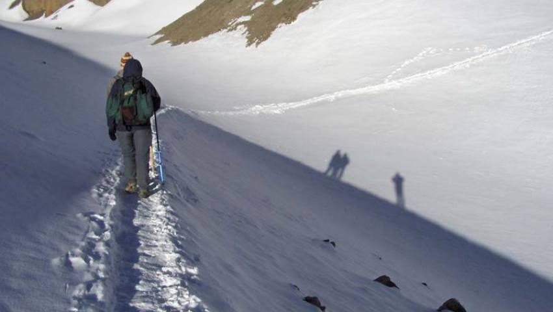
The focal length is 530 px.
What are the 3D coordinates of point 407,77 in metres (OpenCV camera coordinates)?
(5.43, -3.27, 22.11)

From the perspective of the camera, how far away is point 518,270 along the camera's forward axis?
33.4ft

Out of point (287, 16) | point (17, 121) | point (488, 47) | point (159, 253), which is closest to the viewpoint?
point (159, 253)

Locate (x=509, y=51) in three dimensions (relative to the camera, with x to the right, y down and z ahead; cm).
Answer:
(974, -439, 2228)

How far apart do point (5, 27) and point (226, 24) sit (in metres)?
19.4

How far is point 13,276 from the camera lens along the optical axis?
12.2 ft

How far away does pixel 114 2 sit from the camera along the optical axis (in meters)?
77.8

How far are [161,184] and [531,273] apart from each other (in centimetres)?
727

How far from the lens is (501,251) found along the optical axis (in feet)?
35.4

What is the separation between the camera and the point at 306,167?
48.3 feet

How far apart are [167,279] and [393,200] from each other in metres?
9.52

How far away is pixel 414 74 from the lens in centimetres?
2223

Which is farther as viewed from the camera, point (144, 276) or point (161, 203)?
point (161, 203)

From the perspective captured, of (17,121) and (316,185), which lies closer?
(17,121)

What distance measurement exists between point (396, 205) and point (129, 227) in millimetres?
8599

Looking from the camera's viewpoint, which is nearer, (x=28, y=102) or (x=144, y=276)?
(x=144, y=276)

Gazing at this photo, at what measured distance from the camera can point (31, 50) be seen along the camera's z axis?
2455 cm

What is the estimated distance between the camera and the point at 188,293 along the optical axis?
408cm

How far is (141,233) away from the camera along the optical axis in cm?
520

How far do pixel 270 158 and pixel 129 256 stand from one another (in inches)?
402

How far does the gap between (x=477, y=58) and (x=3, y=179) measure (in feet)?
68.1

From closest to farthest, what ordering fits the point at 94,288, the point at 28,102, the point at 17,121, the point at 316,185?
the point at 94,288
the point at 17,121
the point at 28,102
the point at 316,185

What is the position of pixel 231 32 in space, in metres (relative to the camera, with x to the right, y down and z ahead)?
(-3.14, -8.57, 37.09)
